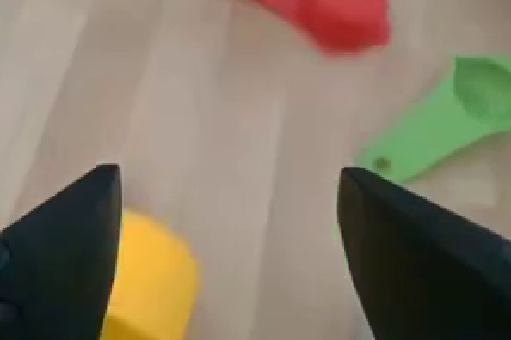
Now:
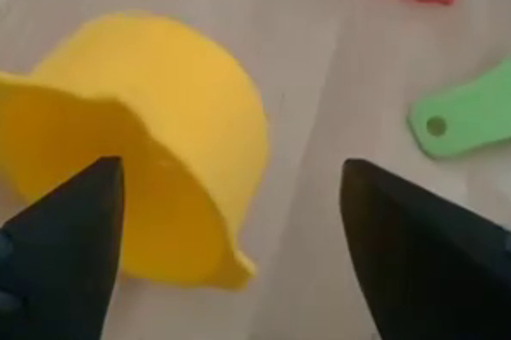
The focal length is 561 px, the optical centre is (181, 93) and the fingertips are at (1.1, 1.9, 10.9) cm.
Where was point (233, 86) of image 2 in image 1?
[163, 251]
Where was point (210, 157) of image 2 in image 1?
[146, 306]
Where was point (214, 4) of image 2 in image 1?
[173, 128]
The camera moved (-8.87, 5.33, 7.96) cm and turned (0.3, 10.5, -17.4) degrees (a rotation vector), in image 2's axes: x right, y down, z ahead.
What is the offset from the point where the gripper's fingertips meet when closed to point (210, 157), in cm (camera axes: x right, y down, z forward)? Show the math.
Match in image 1: (146, 306)
Lens distortion: small
Corrected for the turn = (146, 306) rotated by (-0.3, -10.5, 17.4) degrees = (-24, 281)
Shift in x = -24 − 210 = -234 px
Pixels from centre = -24 − 181 = -205 px
Depth = (focal length × move right − pixels from centre × move ahead) ÷ shift = (561 × (-8.87) − (-205) × 7.96) ÷ (-234) = (-4976.07 − (-1631.8)) ÷ (-234) = -3344.27 ÷ (-234) = 14.3 cm
Right of the camera = (x − centre x) × depth ÷ focal length = (210 − 181) × 14.3 ÷ 561 = 0.7 cm
Down from the camera = (y − centre y) × depth ÷ focal length = (157 − 93) × 14.3 ÷ 561 = 1.6 cm
Offset = (right, down, depth) − fingertips = (0.7, 1.6, 14.3) − (1.1, 1.9, 10.9) = (-0.4, -0.3, 3.4) cm
Would closing now pinch that exact spot? no
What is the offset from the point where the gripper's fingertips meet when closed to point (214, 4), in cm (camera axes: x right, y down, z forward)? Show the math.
Match in image 1: (173, 128)
Lens distortion: small
Corrected for the turn = (173, 128) rotated by (-0.3, -10.5, 17.4) degrees = (59, 112)
Shift in x = 59 − 214 = -155 px
Pixels from centre = 59 − 181 = -122 px
Depth = (focal length × move right − pixels from centre × move ahead) ÷ shift = (561 × (-8.87) − (-122) × 7.96) ÷ (-155) = (-4976.07 − (-971.12)) ÷ (-155) = -4004.95 ÷ (-155) = 25.8 cm
Right of the camera = (x − centre x) × depth ÷ focal length = (214 − 181) × 25.8 ÷ 561 = 1.5 cm
Down from the camera = (y − centre y) × depth ÷ focal length = (4 − 93) × 25.8 ÷ 561 = -4.1 cm
Offset = (right, down, depth) − fingertips = (1.5, -4.1, 25.8) − (1.1, 1.9, 10.9) = (0.4, -6.0, 14.9) cm
Would closing now pinch that exact spot? no
